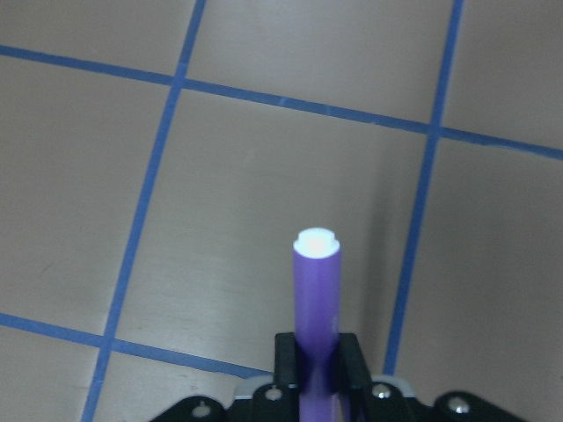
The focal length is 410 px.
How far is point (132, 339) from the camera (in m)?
0.375
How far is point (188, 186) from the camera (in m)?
0.405
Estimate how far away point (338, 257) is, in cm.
13.7
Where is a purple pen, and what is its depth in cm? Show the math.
Position in the image: (315, 246)
Endpoints: (296, 324), (338, 324)
Size in pixels = 338 - 296 = 42 px
True size ~ 1.5 cm
Distance = focal length * true size / size in pixels = 410 * 1.5 / 42 = 14.6 cm
